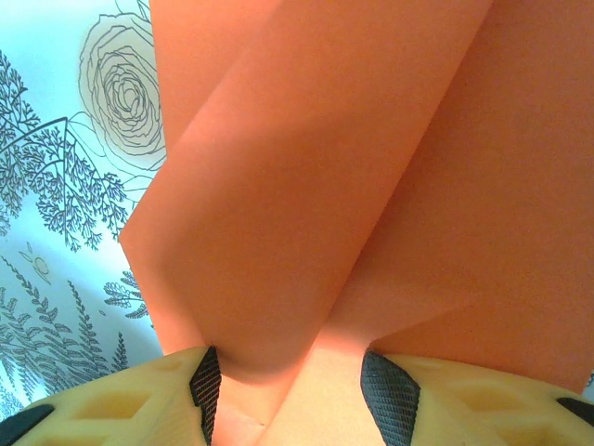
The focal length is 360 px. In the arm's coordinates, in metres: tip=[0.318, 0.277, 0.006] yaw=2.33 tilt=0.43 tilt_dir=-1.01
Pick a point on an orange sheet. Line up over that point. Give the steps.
Orange sheet: pixel (263, 253)
Where the gripper would land: (304, 360)
Gap right in the image: about -0.007 m
Gap up in the image: about 0.032 m
Image right, in the arm's axes = (cos(yaw), sin(yaw)) = (cos(2.33), sin(2.33)) = (-0.688, 0.725)
Image up, in the arm's axes = (-sin(yaw), cos(yaw)) = (-0.725, -0.688)
Move = gap right * image right + gap up * image up = -0.007 * (-0.688, 0.725) + 0.032 * (-0.725, -0.688) = (-0.018, -0.027) m
New position = tip + move = (0.318, 0.277) + (-0.018, -0.027) = (0.300, 0.250) m
Distance to move = sqrt((-0.018)^2 + (-0.027)^2) = 0.032 m
Lined up before the move (within 0.02 m)? 0.032 >= 0.02, so no
